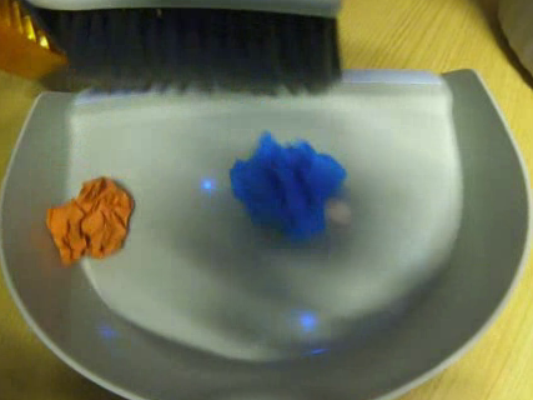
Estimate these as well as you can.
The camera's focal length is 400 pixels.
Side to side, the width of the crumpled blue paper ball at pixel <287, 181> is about 42 mm.
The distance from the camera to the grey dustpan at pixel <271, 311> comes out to 145 mm.
